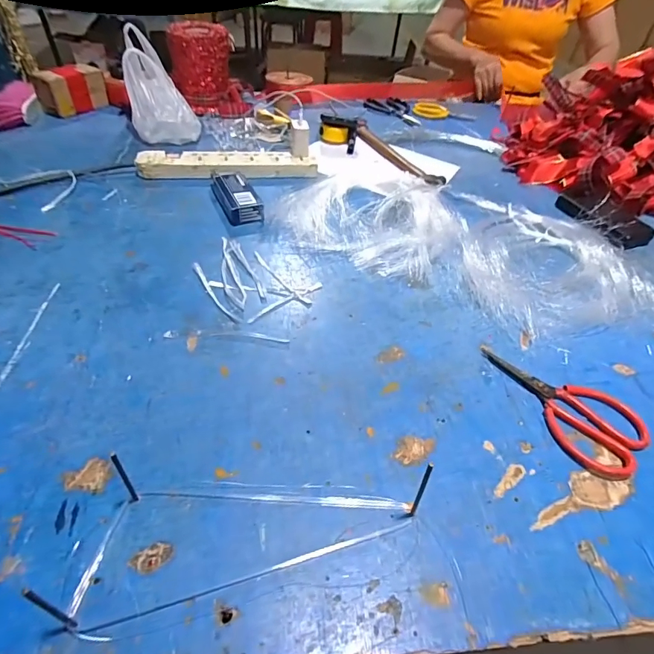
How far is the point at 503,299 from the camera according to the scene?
1.872ft

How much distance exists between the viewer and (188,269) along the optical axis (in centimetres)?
56.7

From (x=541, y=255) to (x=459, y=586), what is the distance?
506mm

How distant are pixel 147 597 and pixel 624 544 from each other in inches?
15.32

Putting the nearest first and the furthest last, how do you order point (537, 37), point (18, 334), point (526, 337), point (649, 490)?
point (649, 490) < point (18, 334) < point (526, 337) < point (537, 37)

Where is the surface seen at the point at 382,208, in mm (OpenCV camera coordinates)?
(93, -200, 707)

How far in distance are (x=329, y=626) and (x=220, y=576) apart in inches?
3.51

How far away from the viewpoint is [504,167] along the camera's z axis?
885mm

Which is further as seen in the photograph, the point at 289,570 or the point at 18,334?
the point at 18,334

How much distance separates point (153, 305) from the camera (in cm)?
51.5

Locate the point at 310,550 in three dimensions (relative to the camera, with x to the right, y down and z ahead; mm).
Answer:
(-13, 180, 339)

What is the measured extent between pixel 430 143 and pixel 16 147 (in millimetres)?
824

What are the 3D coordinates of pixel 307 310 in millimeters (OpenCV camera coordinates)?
(-25, -21, 532)

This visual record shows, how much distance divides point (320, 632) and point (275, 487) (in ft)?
0.364

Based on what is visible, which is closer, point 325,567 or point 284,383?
point 325,567

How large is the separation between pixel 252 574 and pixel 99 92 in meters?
1.038

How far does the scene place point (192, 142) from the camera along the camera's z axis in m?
0.849

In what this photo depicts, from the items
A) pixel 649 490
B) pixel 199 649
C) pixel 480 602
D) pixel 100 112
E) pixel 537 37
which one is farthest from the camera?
pixel 537 37

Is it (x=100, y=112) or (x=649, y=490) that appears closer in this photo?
(x=649, y=490)

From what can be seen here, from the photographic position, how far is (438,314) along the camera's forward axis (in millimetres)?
545

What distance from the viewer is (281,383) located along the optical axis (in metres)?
0.450

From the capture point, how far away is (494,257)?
0.634m

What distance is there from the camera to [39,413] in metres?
0.400
